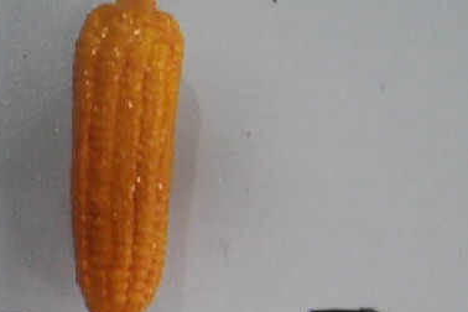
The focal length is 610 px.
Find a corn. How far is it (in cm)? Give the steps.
Location: (130, 43)
Opposite edges: (73, 159), (171, 168)
Apparent size = √((171 − 73)² + (168 − 159)²) = 98 px
Actual size ≈ 4.0 cm
Distance = focal length × actual size ÷ apparent size = 610 × 4.0 ÷ 98 = 24.9 cm
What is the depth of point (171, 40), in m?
0.246
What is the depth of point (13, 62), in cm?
28.2
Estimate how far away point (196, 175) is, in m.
0.282
